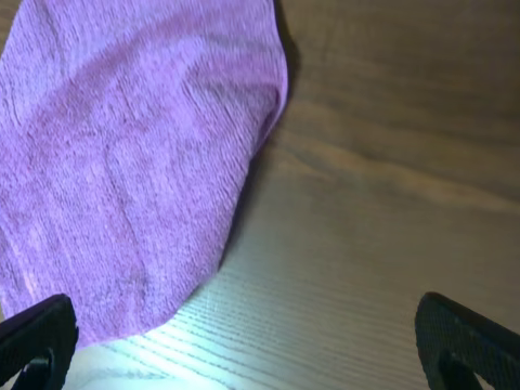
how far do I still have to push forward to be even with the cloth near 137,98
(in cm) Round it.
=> Roughly 21 centimetres.
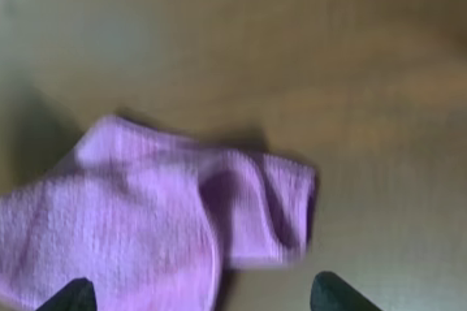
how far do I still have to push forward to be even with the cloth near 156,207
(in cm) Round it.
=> Roughly 17 centimetres.
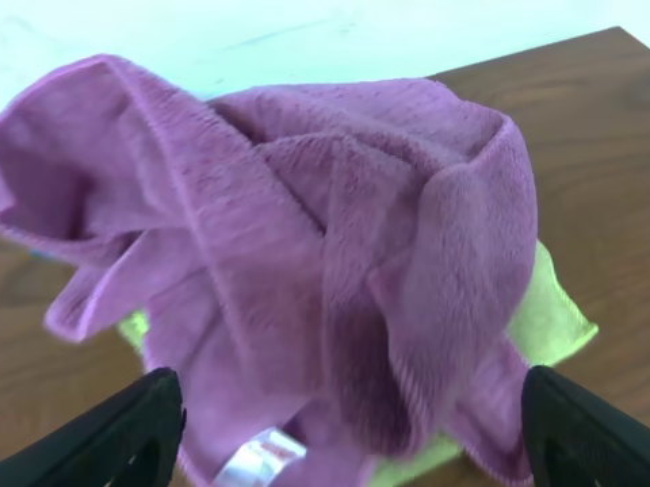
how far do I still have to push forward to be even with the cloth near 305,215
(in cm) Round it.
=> Roughly 9 centimetres.
